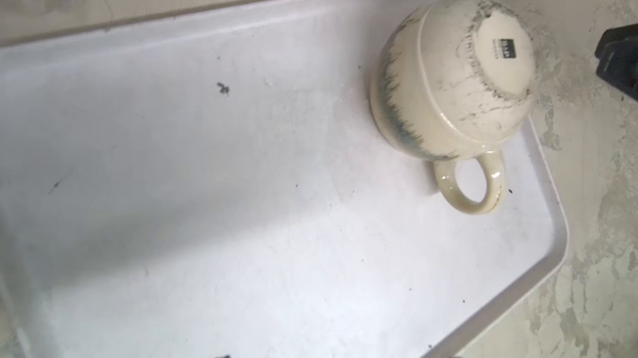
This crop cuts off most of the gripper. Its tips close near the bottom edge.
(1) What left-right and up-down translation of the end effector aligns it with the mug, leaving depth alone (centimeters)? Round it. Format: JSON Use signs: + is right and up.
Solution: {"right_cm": 6, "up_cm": 5}
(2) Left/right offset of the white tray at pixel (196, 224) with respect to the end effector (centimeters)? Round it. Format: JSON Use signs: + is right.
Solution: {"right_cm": -8}
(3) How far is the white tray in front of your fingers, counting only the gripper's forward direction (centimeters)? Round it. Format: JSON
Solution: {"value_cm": 9}
